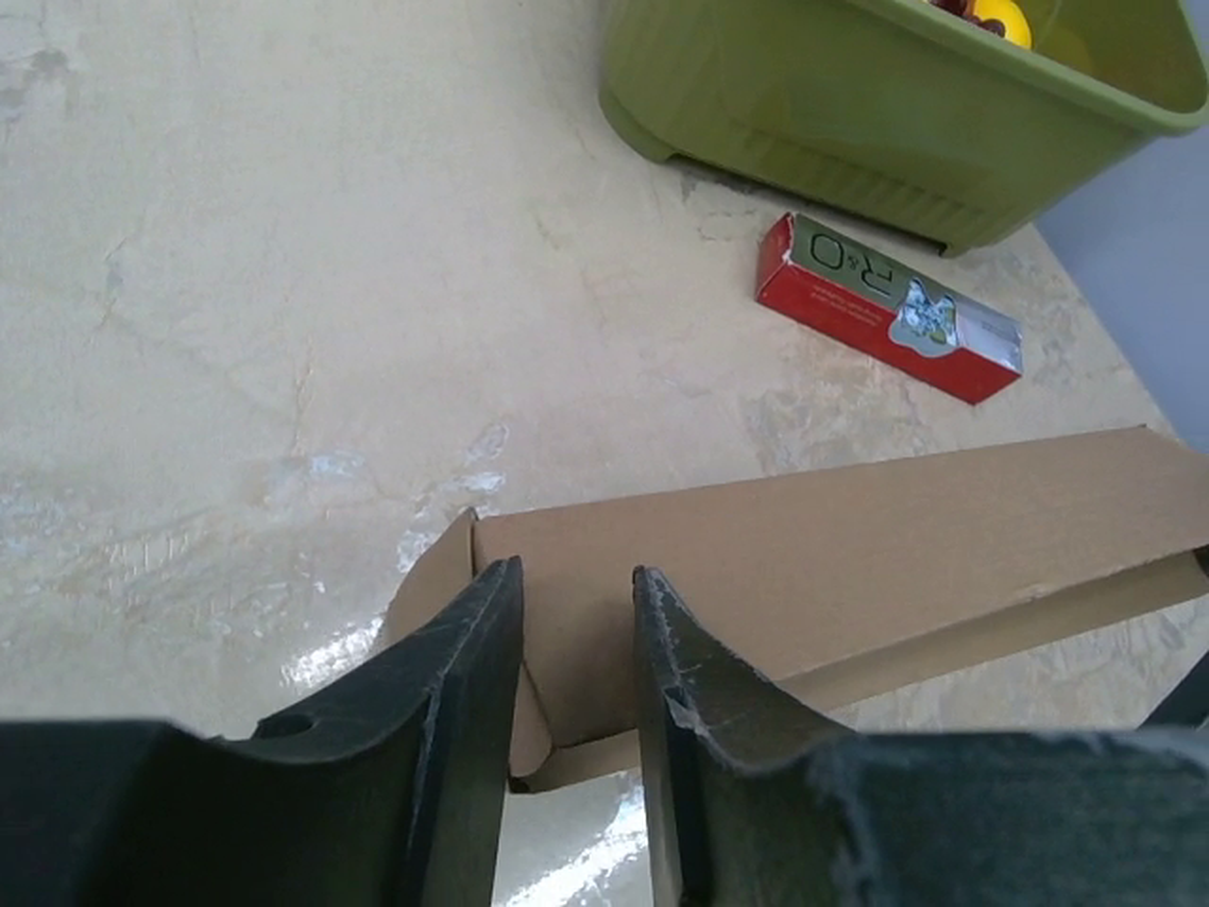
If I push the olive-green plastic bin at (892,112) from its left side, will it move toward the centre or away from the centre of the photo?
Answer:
away from the centre
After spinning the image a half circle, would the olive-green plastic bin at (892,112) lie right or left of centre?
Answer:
left
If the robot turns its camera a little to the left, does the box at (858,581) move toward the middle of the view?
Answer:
no
